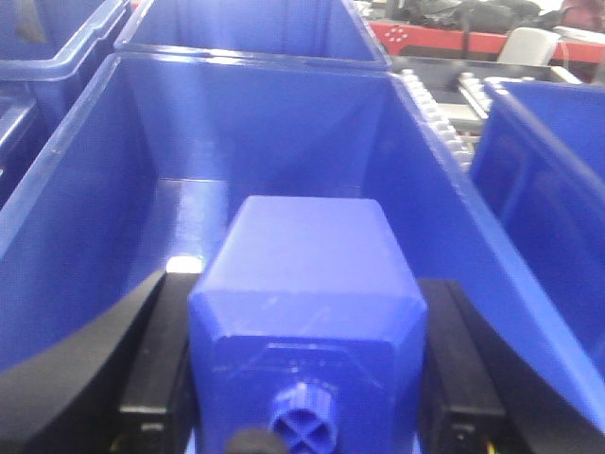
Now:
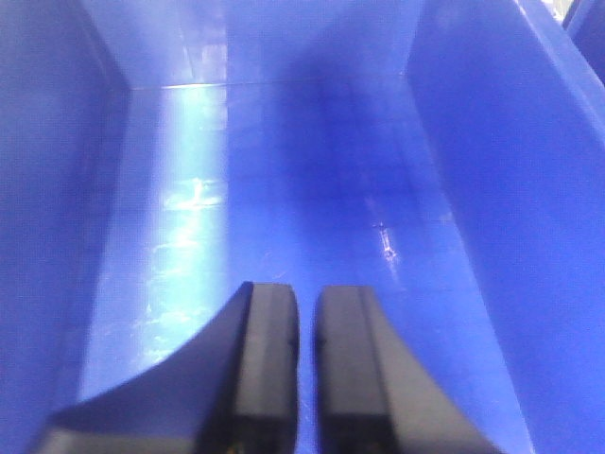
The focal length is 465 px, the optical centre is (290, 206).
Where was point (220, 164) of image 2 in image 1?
[220, 233]
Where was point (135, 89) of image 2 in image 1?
[162, 179]
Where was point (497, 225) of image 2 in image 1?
[414, 276]
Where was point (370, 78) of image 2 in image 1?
[335, 187]
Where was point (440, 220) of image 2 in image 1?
hidden
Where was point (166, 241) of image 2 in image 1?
hidden
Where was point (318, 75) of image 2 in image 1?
[297, 182]
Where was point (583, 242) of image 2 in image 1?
[455, 268]
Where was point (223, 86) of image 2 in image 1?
[228, 183]
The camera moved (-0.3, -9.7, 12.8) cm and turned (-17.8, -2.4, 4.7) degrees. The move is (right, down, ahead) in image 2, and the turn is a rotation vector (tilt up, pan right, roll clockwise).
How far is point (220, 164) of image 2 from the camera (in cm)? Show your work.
Same point in image 1: (220, 233)
Lens distortion: small
With the camera's turn undone = (220, 233) rotated by (17.8, 2.4, -4.7) degrees = (235, 91)
Shift in y = 91 - 164 = -73 px
Pixels from centre = 91 - 206 = -115 px
Depth = (focal length * move down - pixels from centre * move ahead) / shift = (465 * (-9.7) - (-115) * 12.8) / (-73) = (-4510.5 - (-1472)) / (-73) = -3038.5 / (-73) = 41.6 cm
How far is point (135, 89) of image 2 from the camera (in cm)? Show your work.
Same point in image 1: (162, 179)
Lens distortion: small
With the camera's turn undone = (162, 179) rotated by (17.8, 2.4, -4.7) degrees = (167, 39)
Shift in y = 39 - 89 = -50 px
Pixels from centre = 39 - 206 = -167 px
Depth = (focal length * move down - pixels from centre * move ahead) / shift = (465 * (-9.7) - (-167) * 12.8) / (-50) = (-4510.5 - (-2137.6)) / (-50) = -2372.9 / (-50) = 47.5 cm
